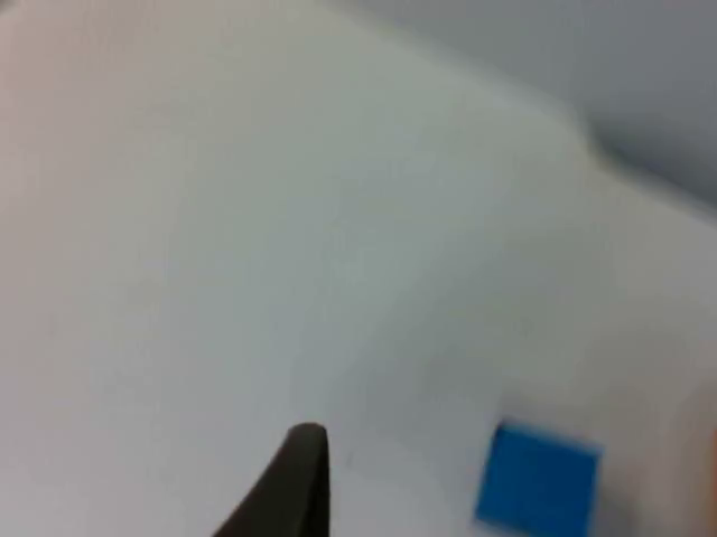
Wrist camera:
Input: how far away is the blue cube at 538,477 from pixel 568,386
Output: 0.077 meters.
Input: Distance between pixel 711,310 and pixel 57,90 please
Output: 0.431 meters.
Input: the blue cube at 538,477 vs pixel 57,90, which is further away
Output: Pixel 57,90.
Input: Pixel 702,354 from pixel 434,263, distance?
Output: 0.148 meters.
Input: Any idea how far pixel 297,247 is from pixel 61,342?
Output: 0.144 meters.
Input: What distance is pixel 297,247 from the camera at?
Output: 0.404 meters.
